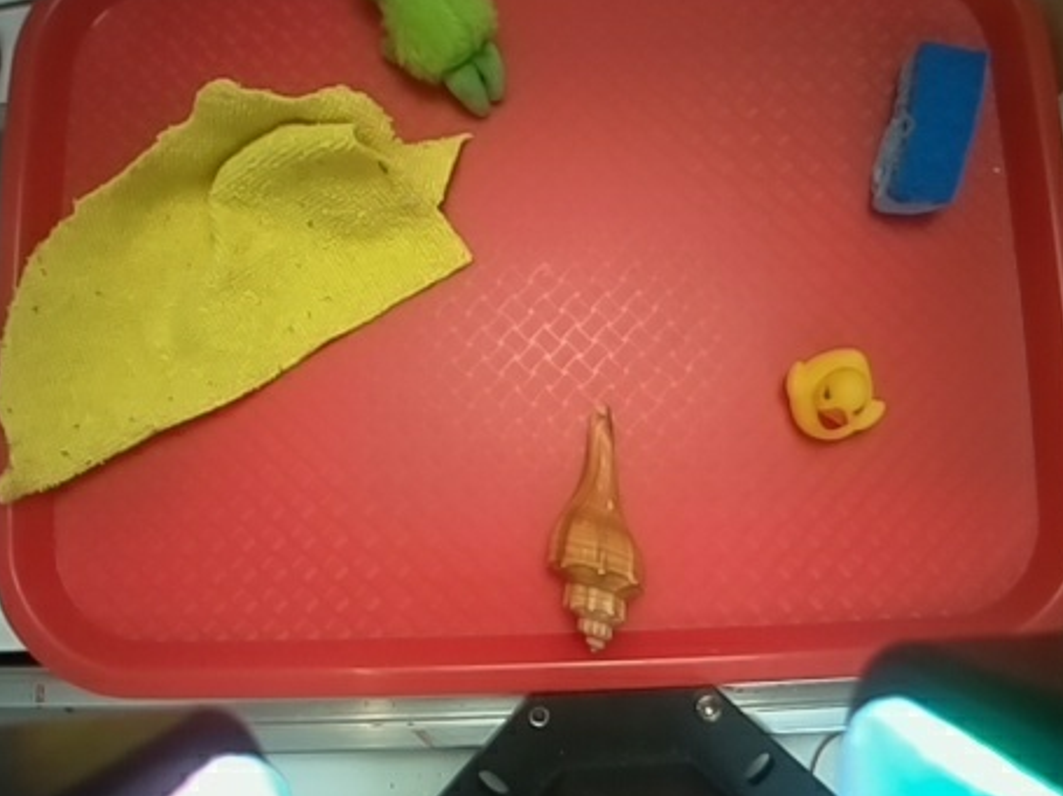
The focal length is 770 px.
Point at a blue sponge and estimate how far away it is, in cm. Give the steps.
Location: (931, 124)
Endpoints: (907, 215), (954, 44)
Apparent size = √((954 - 907)² + (215 - 44)²) = 177 px
Actual size ≈ 6.9 cm
Depth = focal length · actual size / apparent size = 770 · 6.9 / 177 = 30.0 cm
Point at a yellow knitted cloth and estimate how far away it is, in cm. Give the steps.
Location: (192, 274)
Endpoints: (137, 157), (269, 380)
Apparent size = √((269 - 137)² + (380 - 157)²) = 259 px
Actual size ≈ 10.0 cm
Depth = focal length · actual size / apparent size = 770 · 10.0 / 259 = 29.7 cm
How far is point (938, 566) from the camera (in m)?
0.31
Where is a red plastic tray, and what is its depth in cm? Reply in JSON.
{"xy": [797, 220], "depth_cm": 31.4}
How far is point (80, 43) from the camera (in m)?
0.31
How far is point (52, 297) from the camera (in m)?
0.30
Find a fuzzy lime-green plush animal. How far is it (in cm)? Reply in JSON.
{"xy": [426, 3], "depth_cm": 28.9}
